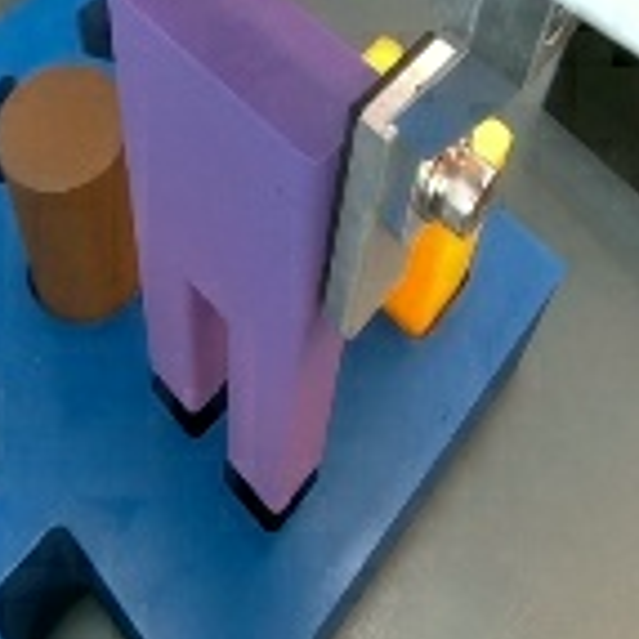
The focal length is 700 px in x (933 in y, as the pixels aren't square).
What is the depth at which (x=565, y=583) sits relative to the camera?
0.27m

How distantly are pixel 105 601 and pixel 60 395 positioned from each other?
0.170 feet

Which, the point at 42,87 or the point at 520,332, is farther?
the point at 520,332

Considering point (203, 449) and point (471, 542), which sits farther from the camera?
point (471, 542)

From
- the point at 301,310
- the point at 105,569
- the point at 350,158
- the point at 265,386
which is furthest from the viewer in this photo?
the point at 105,569

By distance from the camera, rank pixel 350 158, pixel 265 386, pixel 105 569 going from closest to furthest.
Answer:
pixel 350 158 → pixel 265 386 → pixel 105 569

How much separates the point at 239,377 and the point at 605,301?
206mm

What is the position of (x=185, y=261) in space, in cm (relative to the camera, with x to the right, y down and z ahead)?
(-3.2, -1.0, 16.4)

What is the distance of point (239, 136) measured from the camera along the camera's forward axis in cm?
12.7

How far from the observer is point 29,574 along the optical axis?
0.660 ft

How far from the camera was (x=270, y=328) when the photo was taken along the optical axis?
15.1cm

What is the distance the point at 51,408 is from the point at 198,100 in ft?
0.39

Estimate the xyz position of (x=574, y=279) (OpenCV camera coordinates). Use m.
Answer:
(0.109, -0.013, 0.326)

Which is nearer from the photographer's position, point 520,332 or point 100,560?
point 100,560

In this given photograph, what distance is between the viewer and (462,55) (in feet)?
0.36

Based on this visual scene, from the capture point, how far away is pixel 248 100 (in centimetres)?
12.2

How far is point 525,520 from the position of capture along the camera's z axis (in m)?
0.27

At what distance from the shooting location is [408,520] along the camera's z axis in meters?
0.25

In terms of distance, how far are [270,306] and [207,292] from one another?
0.02 metres

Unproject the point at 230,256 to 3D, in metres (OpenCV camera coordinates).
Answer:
(-0.019, -0.010, 0.148)

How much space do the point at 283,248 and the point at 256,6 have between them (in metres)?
0.04

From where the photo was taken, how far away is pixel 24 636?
0.716 ft

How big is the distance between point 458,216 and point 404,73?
0.02m
